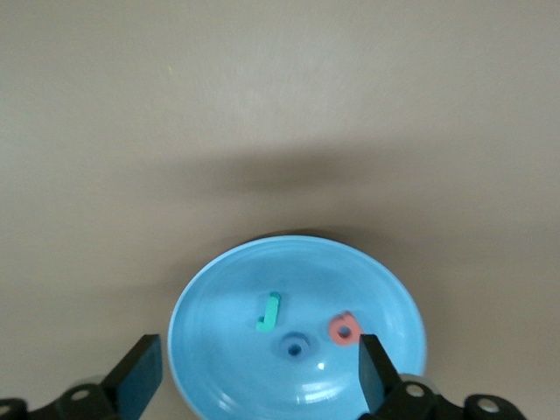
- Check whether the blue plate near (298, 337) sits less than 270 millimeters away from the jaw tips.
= Yes.
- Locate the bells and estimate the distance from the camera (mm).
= No bells in this image.
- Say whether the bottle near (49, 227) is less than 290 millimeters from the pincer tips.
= Not in view.
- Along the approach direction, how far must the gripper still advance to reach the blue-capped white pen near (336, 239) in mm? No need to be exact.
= Not in frame.
